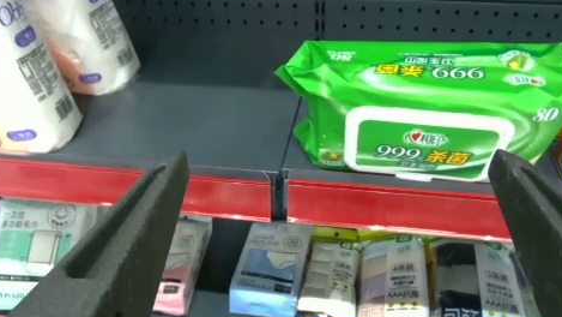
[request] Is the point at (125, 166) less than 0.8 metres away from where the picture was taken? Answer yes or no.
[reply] Yes.
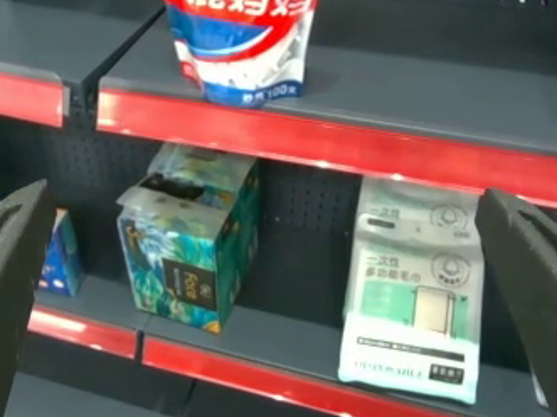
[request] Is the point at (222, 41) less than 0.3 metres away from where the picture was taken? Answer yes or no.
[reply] No.
